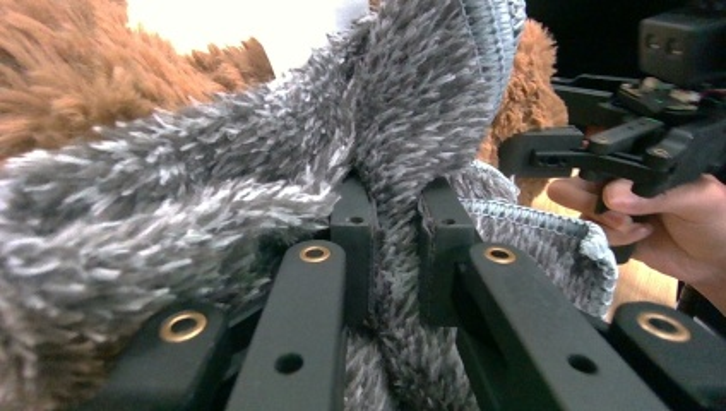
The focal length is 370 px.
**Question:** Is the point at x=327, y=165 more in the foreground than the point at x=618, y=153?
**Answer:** yes

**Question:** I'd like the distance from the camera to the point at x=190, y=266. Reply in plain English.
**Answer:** About 7.1 centimeters.

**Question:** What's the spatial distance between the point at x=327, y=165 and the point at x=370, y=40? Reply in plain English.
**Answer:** approx 3.5 centimeters

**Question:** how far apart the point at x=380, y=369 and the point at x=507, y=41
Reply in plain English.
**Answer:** The distance is about 9.0 centimeters.

